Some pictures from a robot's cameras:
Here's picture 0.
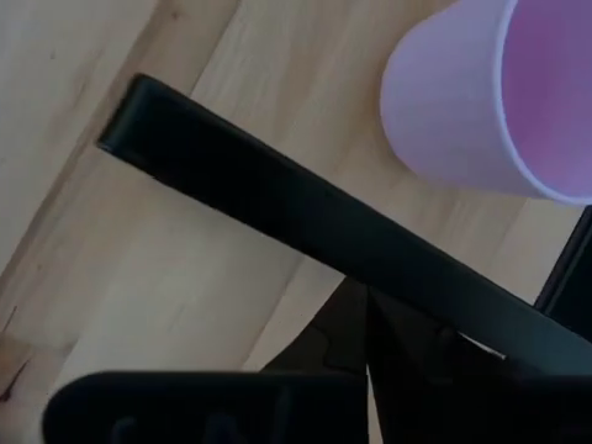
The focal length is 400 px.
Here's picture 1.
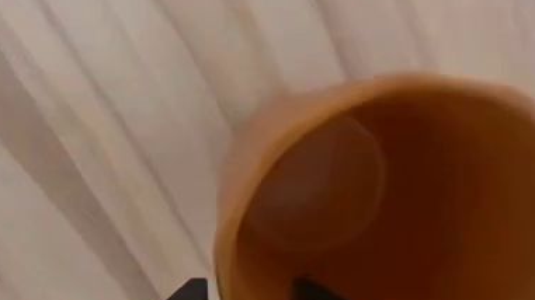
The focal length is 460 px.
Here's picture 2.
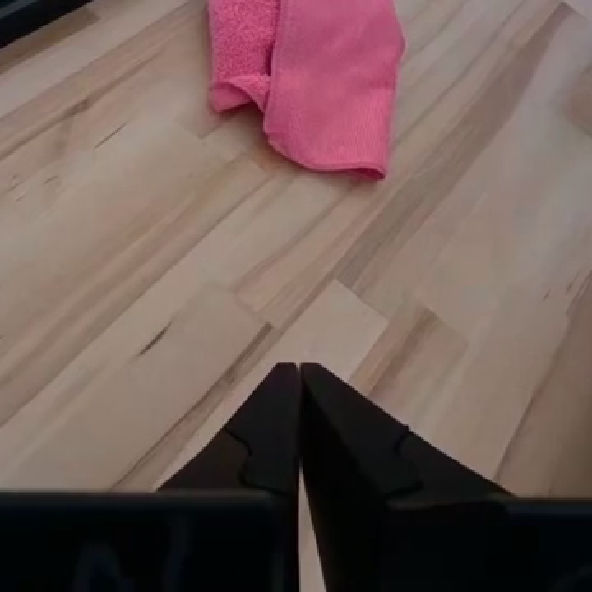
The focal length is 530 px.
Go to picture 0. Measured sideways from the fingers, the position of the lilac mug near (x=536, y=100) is 90 millimeters to the right.
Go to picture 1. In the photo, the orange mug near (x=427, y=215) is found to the right of the gripper.
